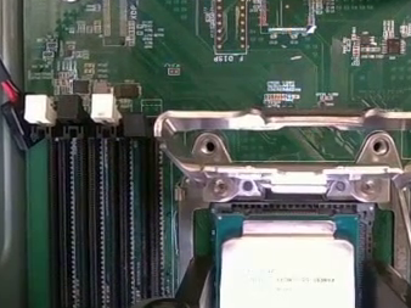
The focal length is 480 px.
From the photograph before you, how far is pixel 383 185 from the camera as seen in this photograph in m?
0.15

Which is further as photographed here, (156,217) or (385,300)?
(156,217)

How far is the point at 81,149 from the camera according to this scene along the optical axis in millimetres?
162

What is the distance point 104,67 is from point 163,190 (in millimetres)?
46

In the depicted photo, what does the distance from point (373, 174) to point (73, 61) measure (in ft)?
0.35

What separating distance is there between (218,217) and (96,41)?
7.1cm

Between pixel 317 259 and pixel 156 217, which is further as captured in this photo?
pixel 156 217

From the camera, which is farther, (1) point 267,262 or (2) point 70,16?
(2) point 70,16

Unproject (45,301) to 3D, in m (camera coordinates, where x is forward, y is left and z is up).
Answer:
(0.171, 0.054, -0.050)

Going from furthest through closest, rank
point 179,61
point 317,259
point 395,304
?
point 179,61 > point 317,259 > point 395,304

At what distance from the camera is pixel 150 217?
0.534 ft

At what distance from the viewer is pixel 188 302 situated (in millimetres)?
119

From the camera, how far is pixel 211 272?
5.55 inches

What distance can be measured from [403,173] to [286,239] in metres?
0.04

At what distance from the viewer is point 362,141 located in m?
0.15

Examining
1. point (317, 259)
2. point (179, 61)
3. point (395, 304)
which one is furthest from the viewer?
point (179, 61)

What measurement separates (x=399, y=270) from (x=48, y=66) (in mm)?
135

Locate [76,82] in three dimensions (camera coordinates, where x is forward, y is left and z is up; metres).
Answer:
(0.165, 0.043, 0.024)

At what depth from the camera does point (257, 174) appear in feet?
0.49

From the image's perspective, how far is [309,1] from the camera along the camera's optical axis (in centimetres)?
15.2

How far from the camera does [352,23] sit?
15.0 centimetres

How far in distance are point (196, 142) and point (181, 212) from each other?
2.3 centimetres

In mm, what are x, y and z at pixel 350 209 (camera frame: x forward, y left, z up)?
(149, -46, -17)
